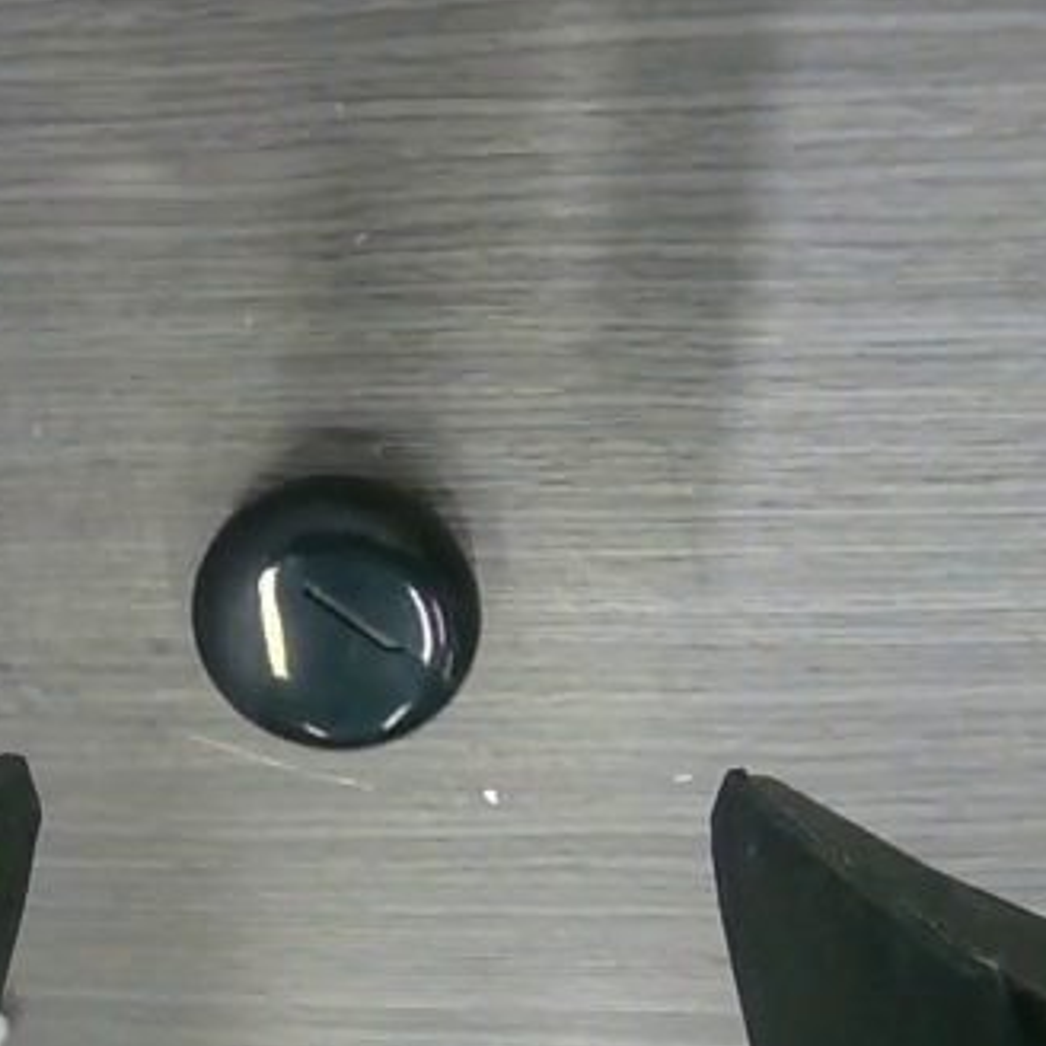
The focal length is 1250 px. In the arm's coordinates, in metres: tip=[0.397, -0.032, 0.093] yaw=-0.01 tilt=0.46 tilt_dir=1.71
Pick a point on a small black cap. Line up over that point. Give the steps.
Small black cap: at (333, 588)
Where the gripper would land: (398, 597)
Error right in the image ≈ -0.011 m
Error up in the image ≈ 0.001 m
Image right, in the arm's axes = (cos(yaw), sin(yaw)) = (cos(-0.01), sin(-0.01)) = (1.000, -0.010)
Image up, in the arm's axes = (-sin(yaw), cos(yaw)) = (0.010, 1.000)
Move = error right * image right + error up * image up = -0.011 * (1.000, -0.010) + 0.001 * (0.010, 1.000) = (-0.011, 0.001) m
New position = tip + move = (0.397, -0.032) + (-0.011, 0.001) = (0.386, -0.031) m
Length of the move = sqrt((-0.011)^2 + 0.001^2) = 0.011 m
Lined up before moving (within 0.02 m)? 0.011 < 0.02, so yes
